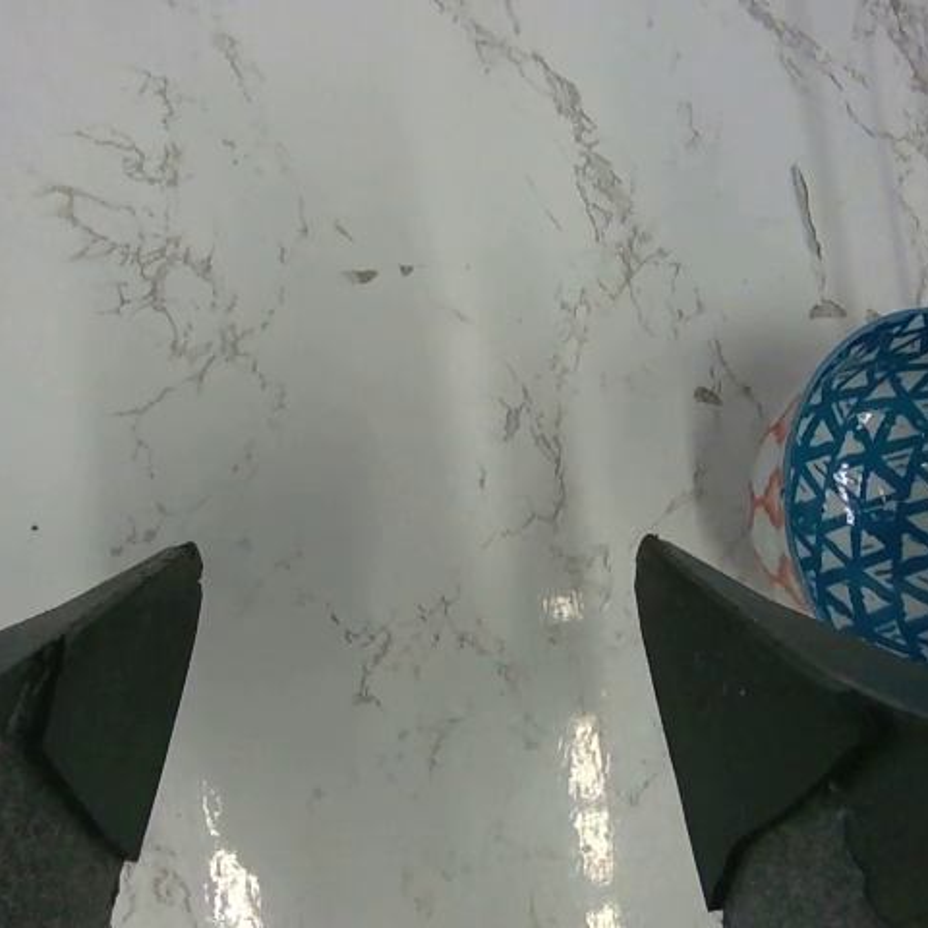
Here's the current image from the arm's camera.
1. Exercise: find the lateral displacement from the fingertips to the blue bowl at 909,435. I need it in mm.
right 169 mm
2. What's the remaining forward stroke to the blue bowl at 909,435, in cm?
9.2 cm
